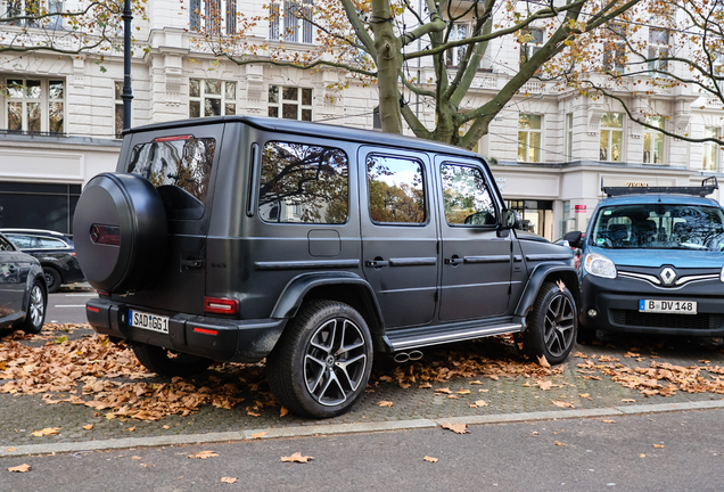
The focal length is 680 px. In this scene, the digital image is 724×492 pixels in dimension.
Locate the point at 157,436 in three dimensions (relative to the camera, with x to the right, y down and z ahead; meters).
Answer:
(-1.30, 1.21, 4.35)

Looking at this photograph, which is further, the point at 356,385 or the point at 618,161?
the point at 618,161

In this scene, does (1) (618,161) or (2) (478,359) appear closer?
(2) (478,359)

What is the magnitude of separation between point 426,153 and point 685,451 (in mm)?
2992

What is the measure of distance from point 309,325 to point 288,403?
1.82 feet

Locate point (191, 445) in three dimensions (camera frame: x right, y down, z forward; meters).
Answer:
(-1.05, 1.23, 4.23)

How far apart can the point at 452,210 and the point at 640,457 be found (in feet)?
8.47

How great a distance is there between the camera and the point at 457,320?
595 cm

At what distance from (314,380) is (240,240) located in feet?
3.77

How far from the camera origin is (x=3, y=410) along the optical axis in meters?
4.93

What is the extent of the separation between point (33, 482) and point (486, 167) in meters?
4.62

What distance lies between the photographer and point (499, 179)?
2664 centimetres

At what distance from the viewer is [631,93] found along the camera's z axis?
2970 cm

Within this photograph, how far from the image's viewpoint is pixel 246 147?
4.51 m

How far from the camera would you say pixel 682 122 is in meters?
30.5

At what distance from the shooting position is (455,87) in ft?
35.9

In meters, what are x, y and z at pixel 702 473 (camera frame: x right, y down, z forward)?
(1.96, 1.31, 3.94)

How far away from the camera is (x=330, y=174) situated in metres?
4.99

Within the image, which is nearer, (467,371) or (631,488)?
(631,488)

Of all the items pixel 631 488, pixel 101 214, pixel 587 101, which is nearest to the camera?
pixel 631 488

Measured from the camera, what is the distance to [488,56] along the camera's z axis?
2912cm

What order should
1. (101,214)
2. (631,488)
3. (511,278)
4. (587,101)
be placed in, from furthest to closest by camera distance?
1. (587,101)
2. (511,278)
3. (101,214)
4. (631,488)

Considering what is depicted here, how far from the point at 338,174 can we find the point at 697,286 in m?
4.44
